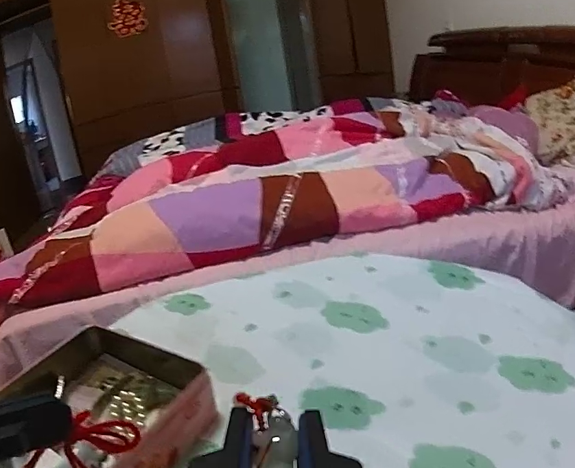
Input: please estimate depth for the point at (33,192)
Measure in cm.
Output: 366 cm
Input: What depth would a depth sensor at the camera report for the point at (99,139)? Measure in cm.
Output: 307 cm
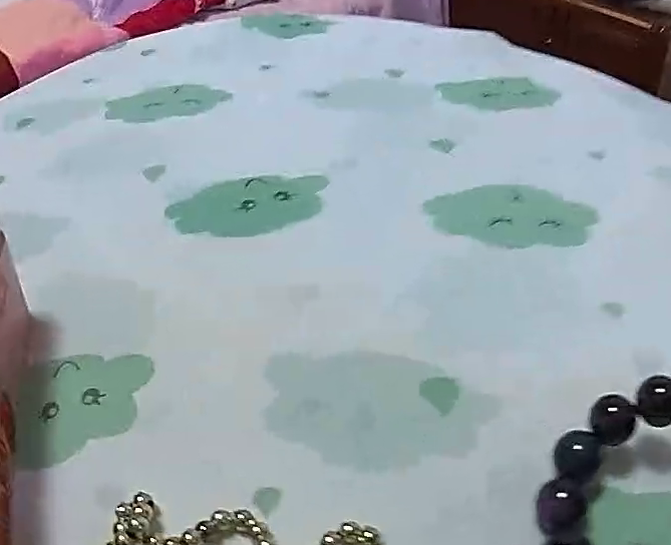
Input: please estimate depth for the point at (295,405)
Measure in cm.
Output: 17 cm
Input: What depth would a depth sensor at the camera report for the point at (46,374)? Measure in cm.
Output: 18 cm
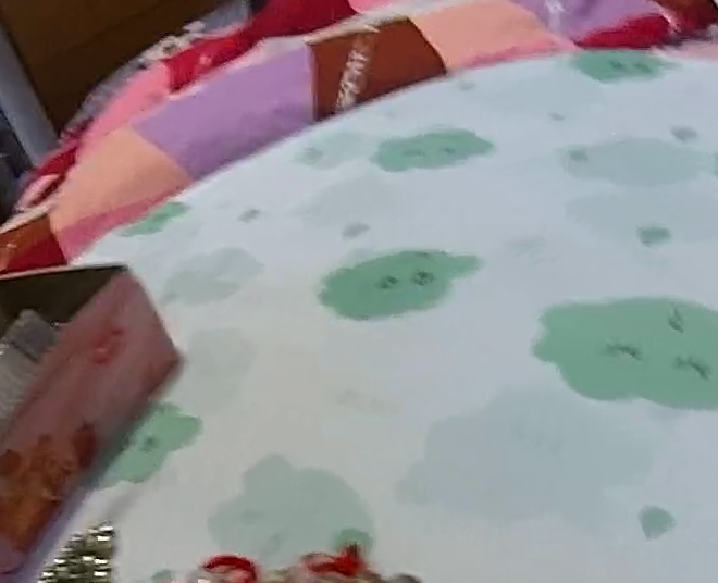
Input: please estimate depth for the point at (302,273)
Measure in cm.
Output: 29 cm
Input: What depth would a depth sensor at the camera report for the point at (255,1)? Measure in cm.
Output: 196 cm
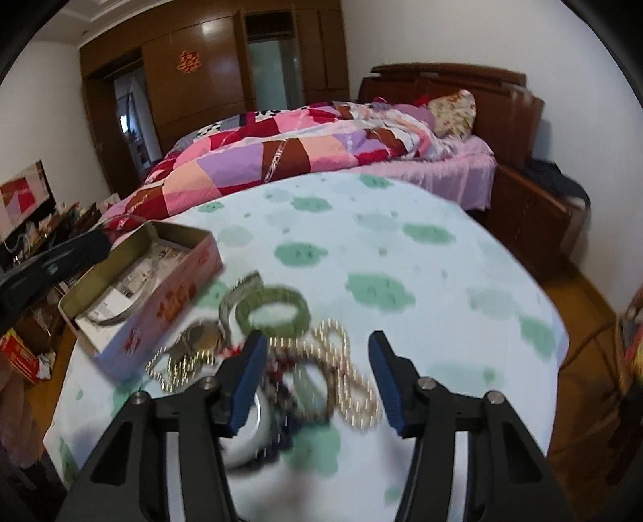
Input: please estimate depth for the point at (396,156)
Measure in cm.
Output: 95 cm
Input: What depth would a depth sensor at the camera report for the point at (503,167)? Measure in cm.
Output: 94 cm
